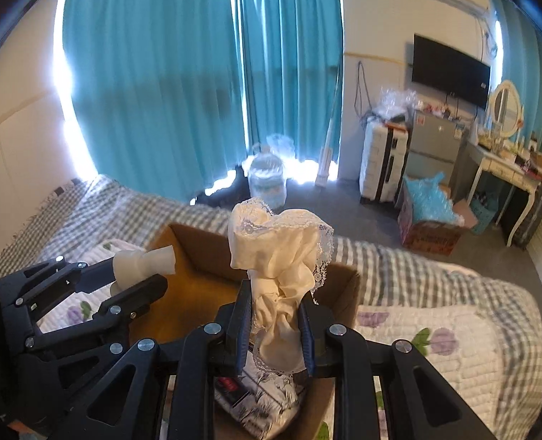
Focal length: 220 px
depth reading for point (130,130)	929 mm
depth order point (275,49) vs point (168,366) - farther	Point (275,49)
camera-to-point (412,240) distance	1149 mm
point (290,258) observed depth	104 mm
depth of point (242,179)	1788 mm
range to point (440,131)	1030 mm
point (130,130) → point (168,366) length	1249 mm
